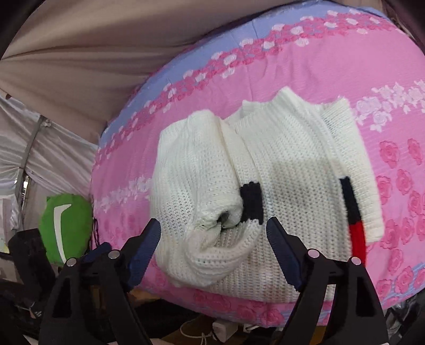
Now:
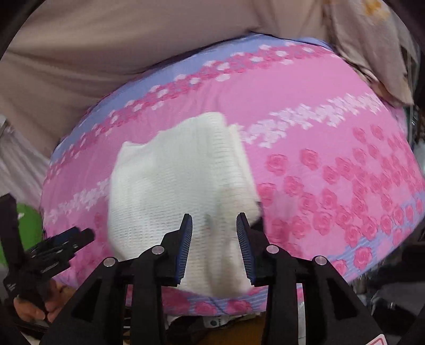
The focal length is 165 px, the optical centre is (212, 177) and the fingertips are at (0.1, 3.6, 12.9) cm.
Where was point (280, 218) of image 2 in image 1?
[393, 220]
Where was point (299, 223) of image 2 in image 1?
[406, 226]
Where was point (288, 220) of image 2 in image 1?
[400, 222]
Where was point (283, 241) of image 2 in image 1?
[393, 246]
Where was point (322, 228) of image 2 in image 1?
[421, 232]
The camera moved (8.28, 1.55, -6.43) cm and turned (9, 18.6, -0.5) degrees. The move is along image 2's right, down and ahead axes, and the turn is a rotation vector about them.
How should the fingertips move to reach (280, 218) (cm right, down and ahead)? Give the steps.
Match in image 1: (393, 220)
Lens distortion: too large to triangulate
Depth: about 21.7 cm
Right of the camera: about 9.7 cm
Down from the camera: about 5.9 cm
Offset = (right, down, depth) - fingertips = (9.7, 5.9, 21.7) - (0.1, 3.6, 12.9) = (9.6, 2.3, 8.8) cm
Would closing now pinch that exact spot? no
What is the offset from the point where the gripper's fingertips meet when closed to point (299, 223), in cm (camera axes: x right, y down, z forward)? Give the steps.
Match in image 1: (406, 226)
Lens distortion: too large to triangulate
Depth: about 20.4 cm
Right of the camera: about 12.3 cm
Down from the camera: about 6.6 cm
Offset = (right, down, depth) - fingertips = (12.3, 6.6, 20.4) - (0.1, 3.6, 12.9) = (12.2, 3.0, 7.5) cm
Would closing now pinch that exact spot? no
